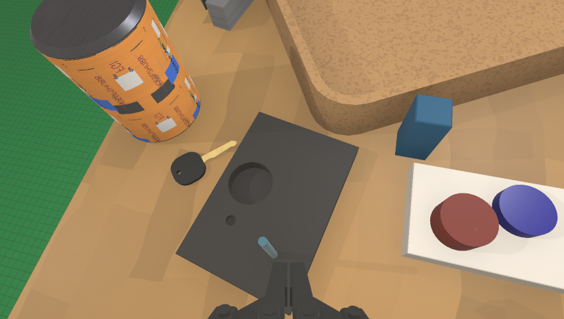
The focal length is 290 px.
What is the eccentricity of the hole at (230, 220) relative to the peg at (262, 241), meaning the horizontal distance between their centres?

4.1 centimetres

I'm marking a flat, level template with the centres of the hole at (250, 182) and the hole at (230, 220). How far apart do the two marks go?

3.2 centimetres

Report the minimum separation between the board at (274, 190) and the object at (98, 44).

5.5 centimetres

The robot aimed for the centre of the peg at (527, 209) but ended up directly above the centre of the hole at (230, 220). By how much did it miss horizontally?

19.8 centimetres

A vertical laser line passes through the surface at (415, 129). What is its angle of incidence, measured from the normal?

90 deg

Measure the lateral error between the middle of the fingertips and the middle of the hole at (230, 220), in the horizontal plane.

6.2 centimetres

